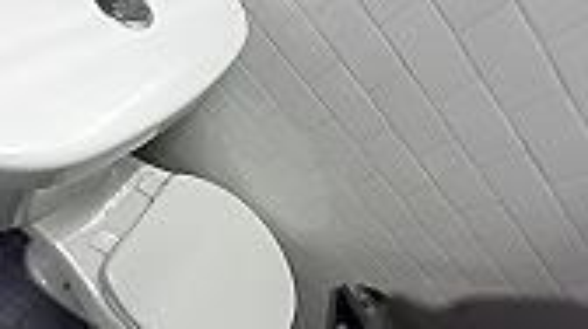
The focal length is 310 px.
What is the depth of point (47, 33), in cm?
25.5
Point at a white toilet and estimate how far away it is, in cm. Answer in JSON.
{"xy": [155, 257], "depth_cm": 62.2}
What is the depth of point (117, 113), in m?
0.268
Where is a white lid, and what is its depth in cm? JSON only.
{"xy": [197, 274], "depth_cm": 66.2}
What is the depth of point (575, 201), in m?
0.508
